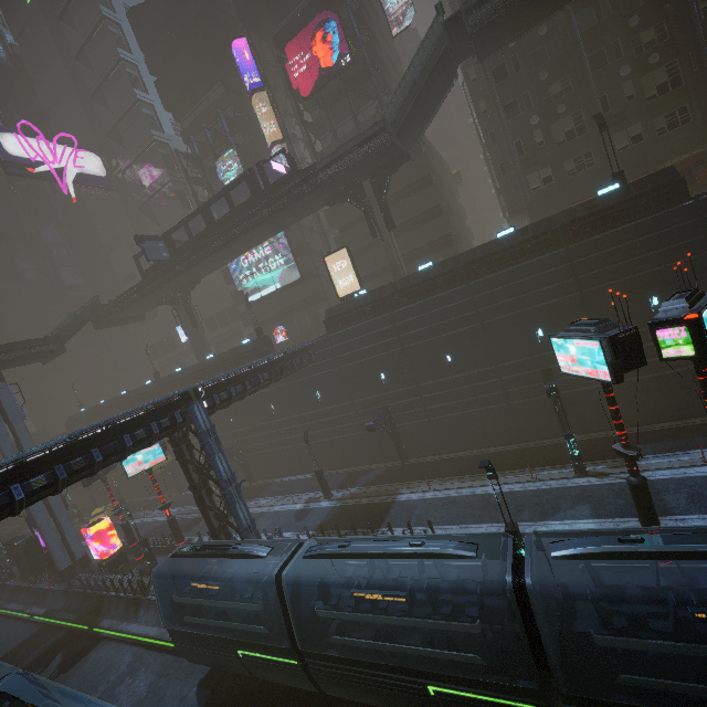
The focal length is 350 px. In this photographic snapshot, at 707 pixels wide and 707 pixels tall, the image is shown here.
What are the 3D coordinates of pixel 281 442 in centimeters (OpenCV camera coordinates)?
(-714, 878, 3491)

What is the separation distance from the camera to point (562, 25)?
2733 cm

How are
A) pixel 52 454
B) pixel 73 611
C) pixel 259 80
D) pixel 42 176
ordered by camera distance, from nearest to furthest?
pixel 52 454
pixel 73 611
pixel 259 80
pixel 42 176

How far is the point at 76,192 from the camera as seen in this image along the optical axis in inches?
2685

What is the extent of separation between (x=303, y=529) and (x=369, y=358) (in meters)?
13.4

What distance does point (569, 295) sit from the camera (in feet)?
71.4

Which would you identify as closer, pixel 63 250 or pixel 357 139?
pixel 357 139

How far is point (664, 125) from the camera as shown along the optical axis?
1035 inches

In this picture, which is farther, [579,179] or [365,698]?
[579,179]

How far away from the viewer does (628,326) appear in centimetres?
1029

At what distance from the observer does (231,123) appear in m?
41.0

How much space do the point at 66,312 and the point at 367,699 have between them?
79259mm

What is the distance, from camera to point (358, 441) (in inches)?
1219

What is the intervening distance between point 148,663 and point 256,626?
11.1m

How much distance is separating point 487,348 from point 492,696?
18.8m

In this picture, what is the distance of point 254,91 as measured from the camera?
37.9 meters

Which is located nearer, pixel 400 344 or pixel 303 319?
pixel 400 344

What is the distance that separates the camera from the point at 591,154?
28.6 m

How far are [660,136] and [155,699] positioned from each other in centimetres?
4718

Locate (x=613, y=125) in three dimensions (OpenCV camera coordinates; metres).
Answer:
(19.19, -16.83, 26.08)

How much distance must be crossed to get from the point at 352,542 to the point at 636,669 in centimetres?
816

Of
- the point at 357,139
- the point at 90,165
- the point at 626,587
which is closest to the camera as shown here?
the point at 626,587

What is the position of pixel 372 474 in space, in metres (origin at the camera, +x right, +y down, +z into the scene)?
(1.59, 9.96, 29.11)
